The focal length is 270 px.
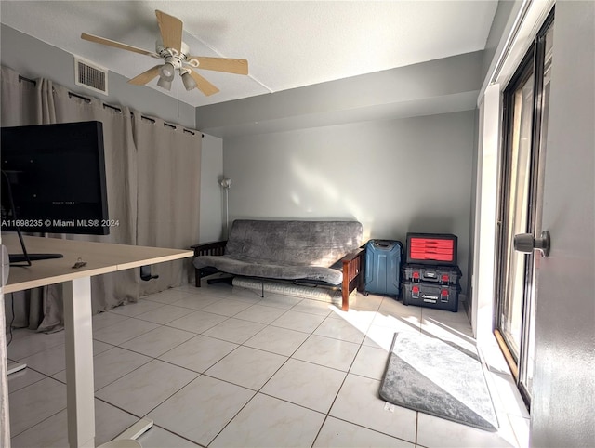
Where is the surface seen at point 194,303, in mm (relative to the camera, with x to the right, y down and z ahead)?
(-1123, 869, 2971)

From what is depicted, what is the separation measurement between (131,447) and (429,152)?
11.5 feet

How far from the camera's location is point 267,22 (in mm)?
2070

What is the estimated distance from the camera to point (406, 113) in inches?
122

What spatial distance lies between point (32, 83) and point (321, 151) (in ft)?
9.50

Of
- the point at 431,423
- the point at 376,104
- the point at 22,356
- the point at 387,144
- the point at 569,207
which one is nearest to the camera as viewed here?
the point at 569,207

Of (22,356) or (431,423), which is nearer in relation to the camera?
(431,423)

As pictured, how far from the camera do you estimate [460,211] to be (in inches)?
121

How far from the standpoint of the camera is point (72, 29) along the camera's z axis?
7.16 ft

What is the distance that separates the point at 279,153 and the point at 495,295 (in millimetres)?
3001

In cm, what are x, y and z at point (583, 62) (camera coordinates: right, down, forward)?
(52, -29, 50)

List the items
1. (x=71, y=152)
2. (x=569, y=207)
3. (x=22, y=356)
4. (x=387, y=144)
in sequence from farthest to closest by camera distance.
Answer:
(x=387, y=144), (x=22, y=356), (x=71, y=152), (x=569, y=207)

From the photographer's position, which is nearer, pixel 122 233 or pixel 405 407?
pixel 405 407

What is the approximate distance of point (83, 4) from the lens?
1922mm

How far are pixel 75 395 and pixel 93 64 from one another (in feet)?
9.72

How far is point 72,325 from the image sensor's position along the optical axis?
101 cm

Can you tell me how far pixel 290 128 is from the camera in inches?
147

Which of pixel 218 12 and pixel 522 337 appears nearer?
pixel 522 337

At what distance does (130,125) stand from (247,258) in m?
2.03

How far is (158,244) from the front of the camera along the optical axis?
10.7ft

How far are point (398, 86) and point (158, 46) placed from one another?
213 cm

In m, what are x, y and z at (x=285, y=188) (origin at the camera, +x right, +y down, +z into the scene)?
(-0.17, -0.52, 3.93)

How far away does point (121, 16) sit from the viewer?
203 cm
